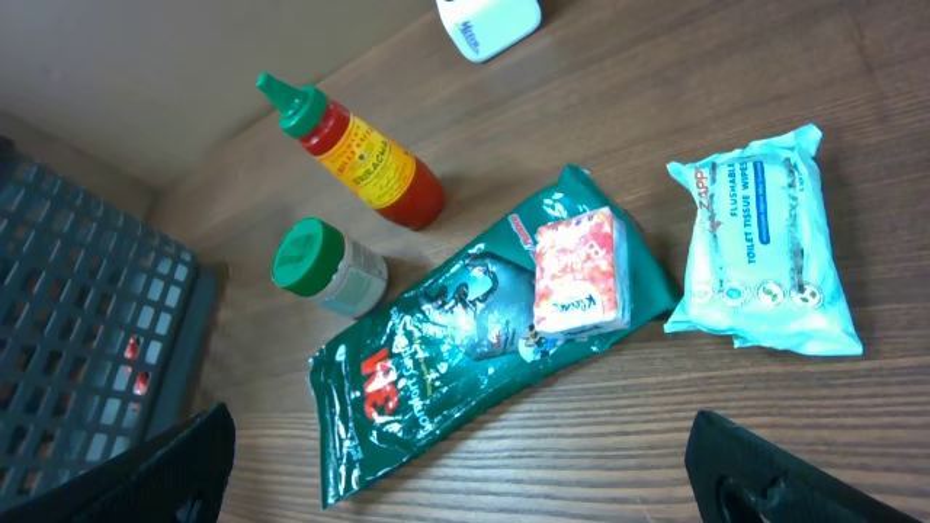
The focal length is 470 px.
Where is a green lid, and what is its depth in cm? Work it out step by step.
Location: (311, 252)
Opposite edges: (291, 291), (324, 225)
Size in pixels = √((324 − 291)² + (291 − 225)²) = 74 px
Actual size ≈ 6.0 cm
Distance from the camera = focal length × actual size ÷ size in pixels = 470 × 6.0 ÷ 74 = 38.1 cm
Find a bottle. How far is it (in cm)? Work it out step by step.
Location: (393, 180)
Opposite edges: (259, 77), (436, 215)
Size in pixels = √((436 − 259)² + (215 − 77)²) = 224 px
Actual size ≈ 17.9 cm
Distance from the camera = focal length × actual size ÷ size in pixels = 470 × 17.9 ÷ 224 = 37.6 cm
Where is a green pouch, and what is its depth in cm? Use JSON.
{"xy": [430, 361], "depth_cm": 35.1}
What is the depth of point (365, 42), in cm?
67.2
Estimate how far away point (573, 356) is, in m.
0.295
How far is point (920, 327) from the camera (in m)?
0.215
